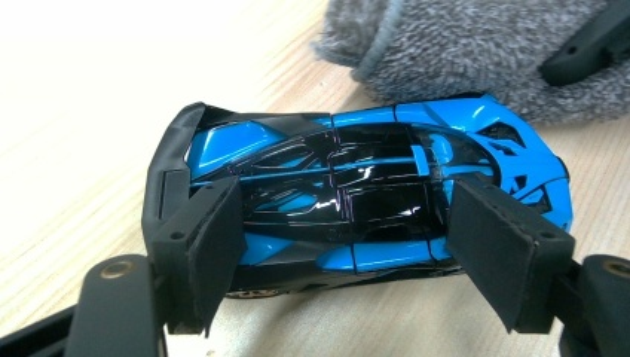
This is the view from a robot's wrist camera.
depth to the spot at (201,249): 66mm
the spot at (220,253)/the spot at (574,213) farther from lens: The spot at (574,213)
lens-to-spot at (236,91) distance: 167mm
